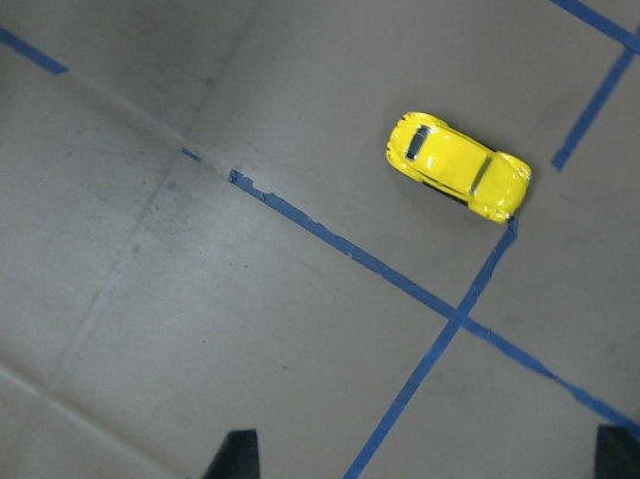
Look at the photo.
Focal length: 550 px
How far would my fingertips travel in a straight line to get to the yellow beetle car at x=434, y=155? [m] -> about 0.255 m
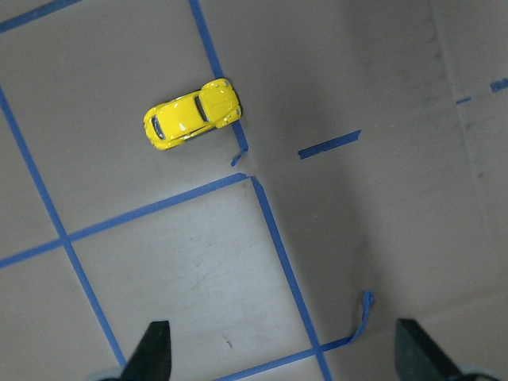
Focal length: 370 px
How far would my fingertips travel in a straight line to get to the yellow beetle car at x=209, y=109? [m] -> about 0.277 m
